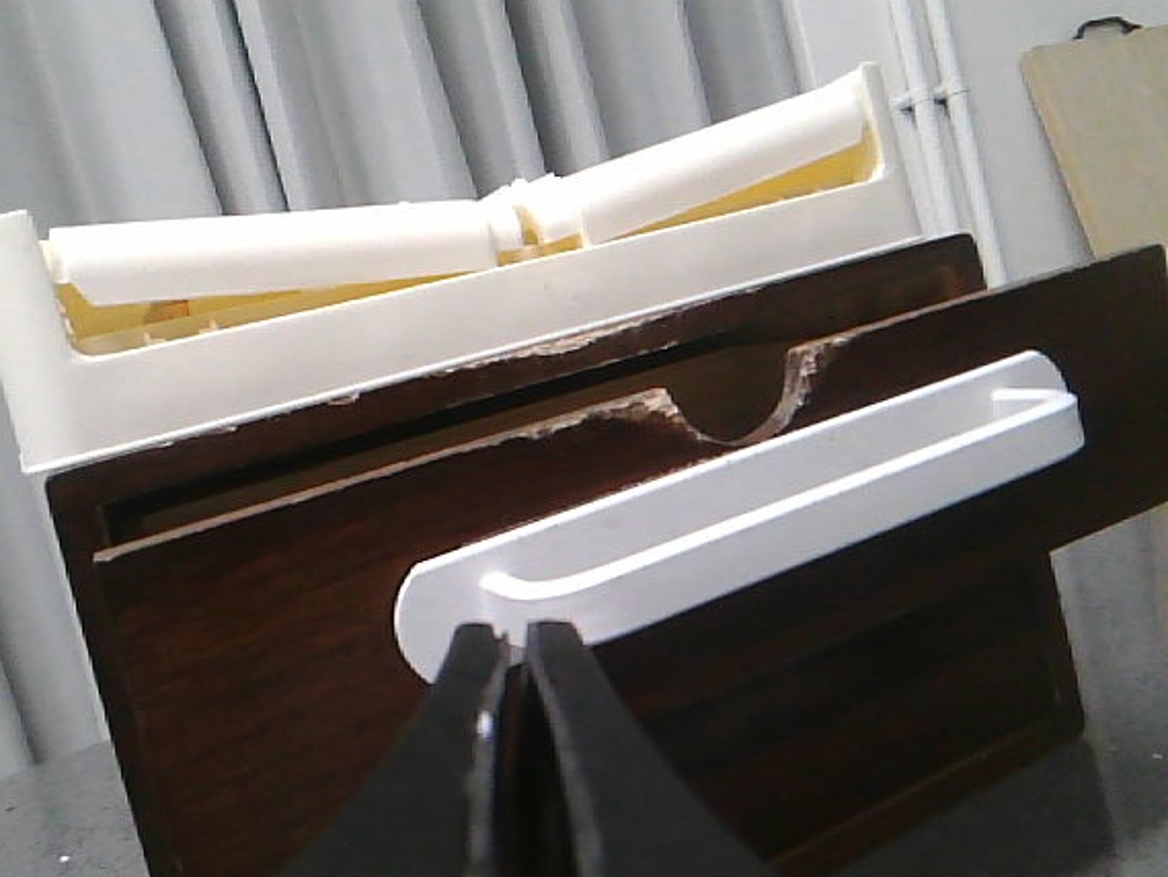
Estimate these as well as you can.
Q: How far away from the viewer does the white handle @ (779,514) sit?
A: 22.5 cm
